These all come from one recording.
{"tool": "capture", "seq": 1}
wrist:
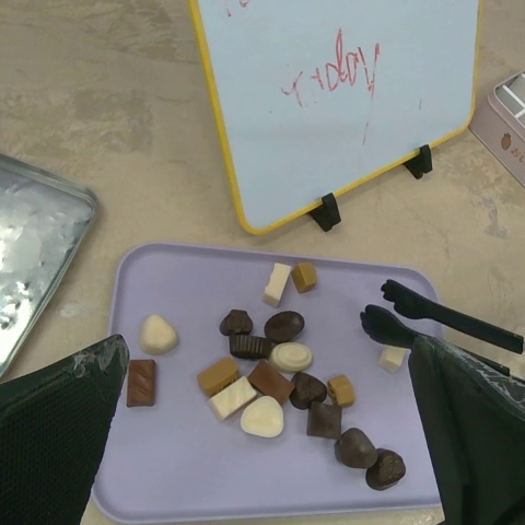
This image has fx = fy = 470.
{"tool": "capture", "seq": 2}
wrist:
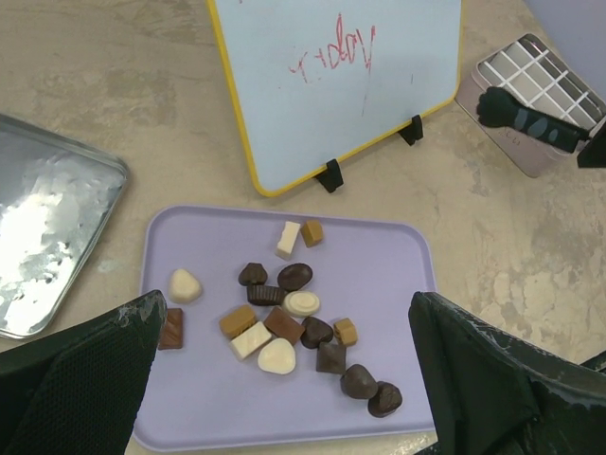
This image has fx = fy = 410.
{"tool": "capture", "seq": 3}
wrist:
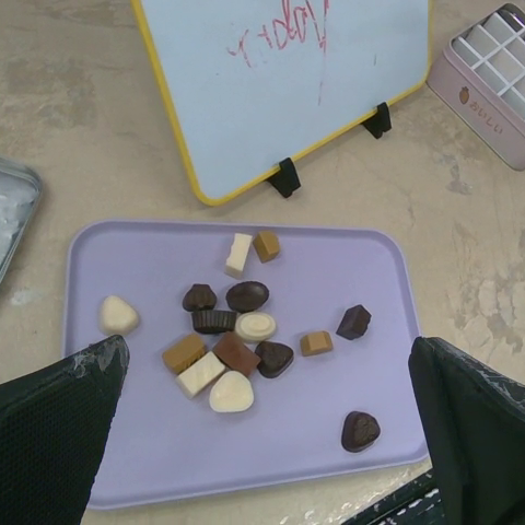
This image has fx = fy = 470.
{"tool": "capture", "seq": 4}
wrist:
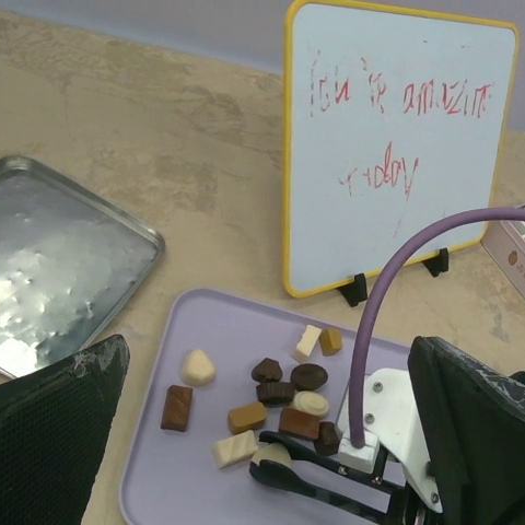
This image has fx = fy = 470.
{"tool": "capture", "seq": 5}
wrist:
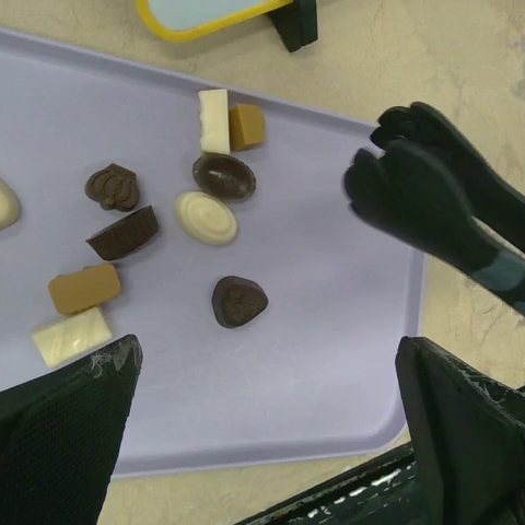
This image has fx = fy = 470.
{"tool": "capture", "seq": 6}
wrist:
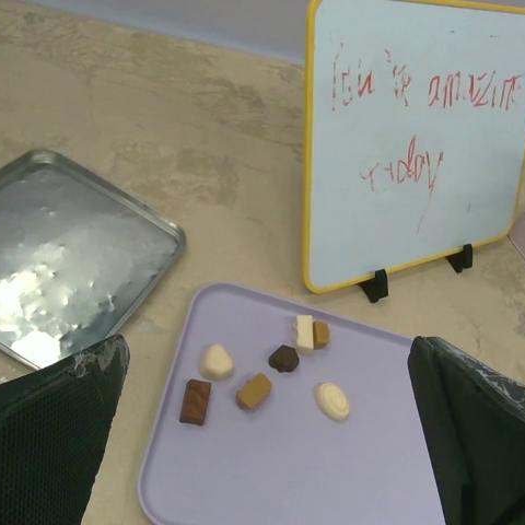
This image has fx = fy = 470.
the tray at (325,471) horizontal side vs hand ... right
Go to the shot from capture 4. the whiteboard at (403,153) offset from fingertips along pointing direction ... 36 cm
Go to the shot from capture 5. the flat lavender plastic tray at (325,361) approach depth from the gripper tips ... 8 cm
